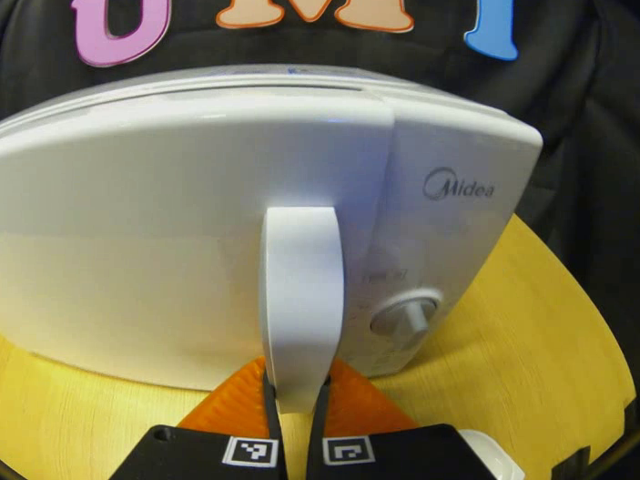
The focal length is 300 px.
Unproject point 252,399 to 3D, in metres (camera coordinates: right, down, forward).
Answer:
(-0.025, 0.070, 0.094)

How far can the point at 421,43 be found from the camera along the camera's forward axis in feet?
1.308

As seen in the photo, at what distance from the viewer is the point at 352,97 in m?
0.074

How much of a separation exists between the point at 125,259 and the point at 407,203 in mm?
107

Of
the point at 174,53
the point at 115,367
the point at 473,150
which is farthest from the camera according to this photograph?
the point at 174,53

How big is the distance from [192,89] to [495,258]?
43.0cm

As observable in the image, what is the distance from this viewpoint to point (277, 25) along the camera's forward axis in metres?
0.387

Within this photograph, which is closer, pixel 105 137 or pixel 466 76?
pixel 105 137

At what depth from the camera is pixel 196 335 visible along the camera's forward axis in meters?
0.131

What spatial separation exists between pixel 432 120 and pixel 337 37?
50.4 cm

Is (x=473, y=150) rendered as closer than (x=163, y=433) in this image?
No

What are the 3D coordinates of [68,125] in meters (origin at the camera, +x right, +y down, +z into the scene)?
(-0.079, -0.041, 0.059)

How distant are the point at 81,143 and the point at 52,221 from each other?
4.4 centimetres

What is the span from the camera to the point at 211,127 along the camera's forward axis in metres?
0.067

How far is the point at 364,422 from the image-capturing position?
8.1 centimetres

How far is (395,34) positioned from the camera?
396 mm

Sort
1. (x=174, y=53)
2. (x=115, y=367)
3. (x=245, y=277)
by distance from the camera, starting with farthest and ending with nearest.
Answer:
(x=174, y=53)
(x=115, y=367)
(x=245, y=277)

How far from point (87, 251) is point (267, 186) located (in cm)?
8.1

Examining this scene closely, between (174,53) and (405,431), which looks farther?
(174,53)

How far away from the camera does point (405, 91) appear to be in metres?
0.095

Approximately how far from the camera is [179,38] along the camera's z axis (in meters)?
0.385

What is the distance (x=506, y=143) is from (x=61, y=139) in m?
0.149

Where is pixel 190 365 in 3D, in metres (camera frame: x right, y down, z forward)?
(-0.081, 0.092, 0.156)
